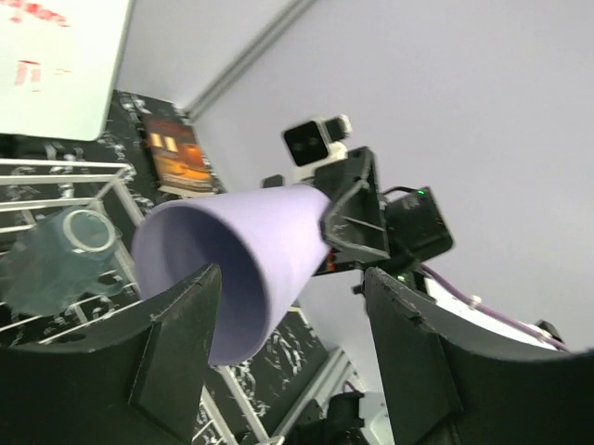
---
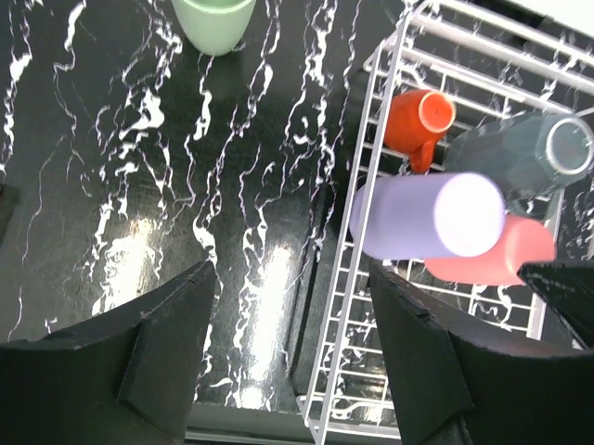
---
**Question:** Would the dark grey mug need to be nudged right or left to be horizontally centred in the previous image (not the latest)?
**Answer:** right

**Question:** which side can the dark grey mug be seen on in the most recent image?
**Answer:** right

